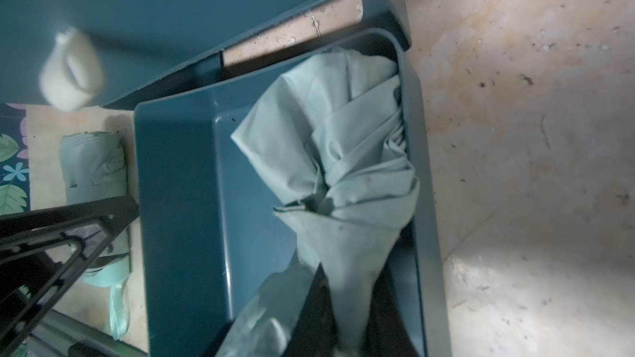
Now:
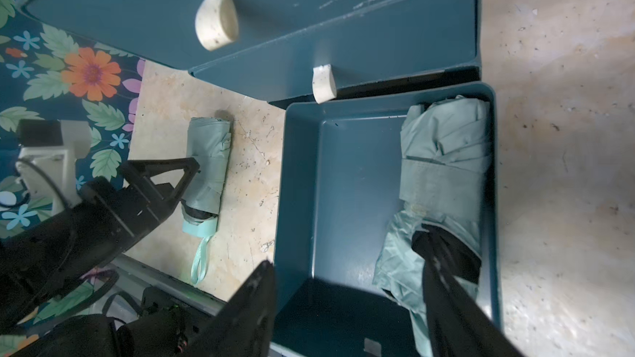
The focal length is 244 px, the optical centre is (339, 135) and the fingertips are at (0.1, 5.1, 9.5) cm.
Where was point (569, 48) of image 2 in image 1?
out of view
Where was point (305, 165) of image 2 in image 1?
[193, 184]
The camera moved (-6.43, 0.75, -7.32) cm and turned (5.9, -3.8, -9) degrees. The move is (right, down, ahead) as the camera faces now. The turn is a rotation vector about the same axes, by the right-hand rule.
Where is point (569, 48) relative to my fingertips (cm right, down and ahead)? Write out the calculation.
Same point in image 1: out of view, so can't triangulate
Depth ≈ 19.0 cm
Right of the camera ≈ 17.9 cm
Down from the camera ≈ -6.3 cm
From the fingertips = (right, down, depth) - fingertips = (17.9, -6.3, 19.0) - (0.1, 5.1, 9.5) = (17.8, -11.4, 9.5) cm
If I closed now, would that point be between the fingertips? no
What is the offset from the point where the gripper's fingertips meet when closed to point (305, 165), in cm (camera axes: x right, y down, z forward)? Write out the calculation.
Same point in image 1: (193, 184)
Lens distortion: small
Corrected for the turn = (193, 184) rotated by (-5.9, 3.8, 9) degrees = (204, 186)
Disparity in x = 204 - 305 = -101 px
Pixels from centre = 204 - 339 = -135 px
Depth = (focal length · move right - pixels from centre · move ahead) / disparity = (244 · (-6.43) - (-135) · (-7.32)) / (-101) = (-1568.92 - 988.2) / (-101) = -2557.12 / (-101) = 25.3 cm
Right of the camera ≈ -3.6 cm
Down from the camera ≈ 2.9 cm
From the fingertips = (right, down, depth) - fingertips = (-3.6, 2.9, 25.3) - (0.1, 5.1, 9.5) = (-3.7, -2.2, 15.8) cm
If I closed now, would that point be between the fingertips? no
